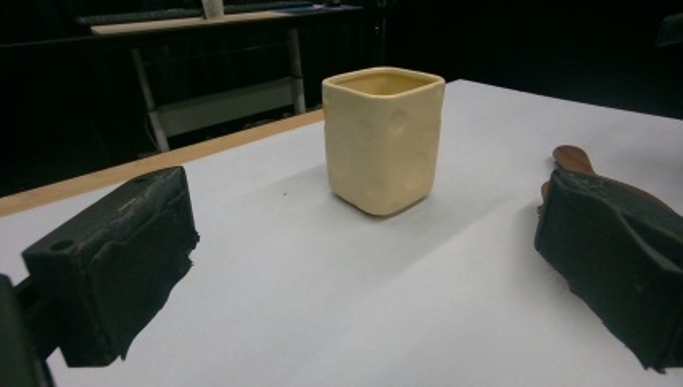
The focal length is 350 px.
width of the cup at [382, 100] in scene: 10 cm.
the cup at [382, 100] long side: 14 cm.
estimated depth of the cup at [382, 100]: 25 cm.
